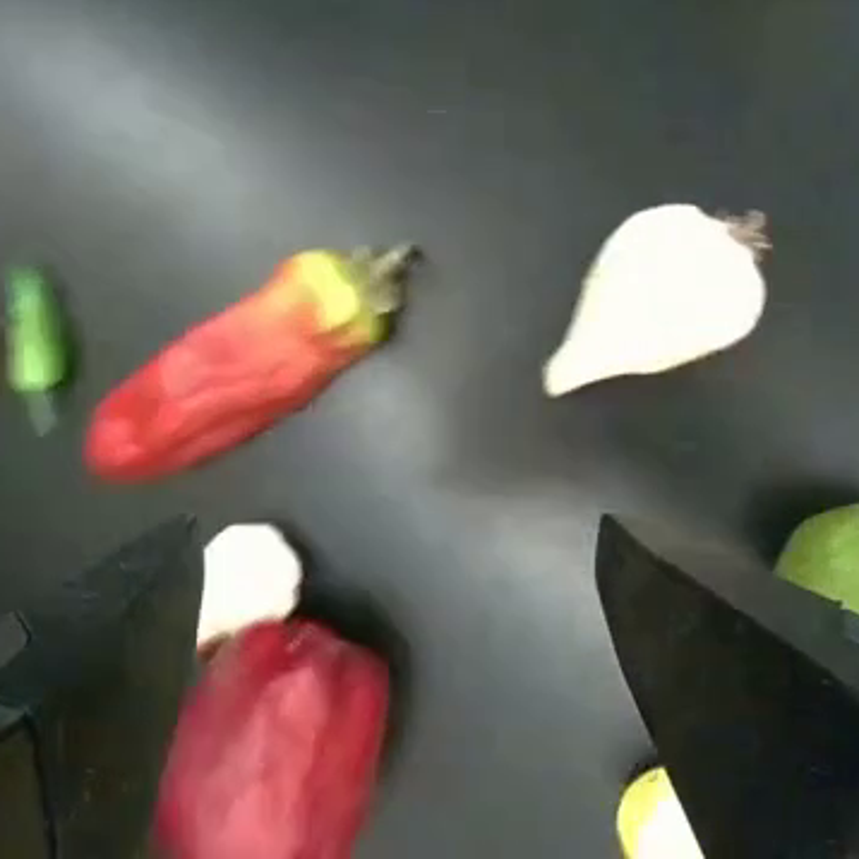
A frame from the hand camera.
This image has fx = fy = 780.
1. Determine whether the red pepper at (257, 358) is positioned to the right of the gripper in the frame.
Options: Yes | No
No
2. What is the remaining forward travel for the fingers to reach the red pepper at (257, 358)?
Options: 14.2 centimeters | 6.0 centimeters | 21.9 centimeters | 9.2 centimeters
14.2 centimeters
